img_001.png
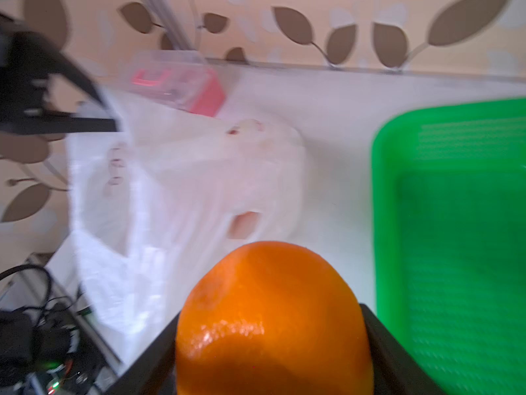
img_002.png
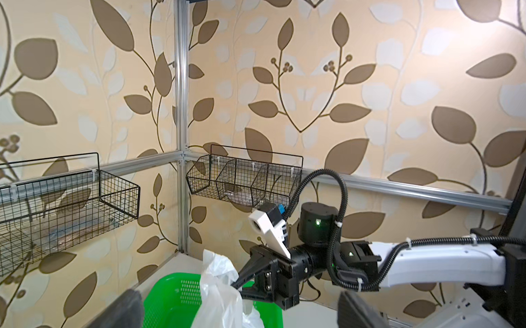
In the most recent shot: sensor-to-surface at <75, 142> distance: 533 millimetres
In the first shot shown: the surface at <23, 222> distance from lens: 603 millimetres
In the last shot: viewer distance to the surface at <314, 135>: 755 millimetres
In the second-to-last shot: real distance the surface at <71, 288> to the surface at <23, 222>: 261 millimetres
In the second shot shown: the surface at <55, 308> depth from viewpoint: 521 millimetres
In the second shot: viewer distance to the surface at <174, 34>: 827 millimetres
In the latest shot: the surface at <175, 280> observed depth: 679 millimetres
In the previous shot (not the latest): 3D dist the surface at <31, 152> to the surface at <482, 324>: 936 millimetres
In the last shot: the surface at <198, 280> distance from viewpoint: 678 millimetres
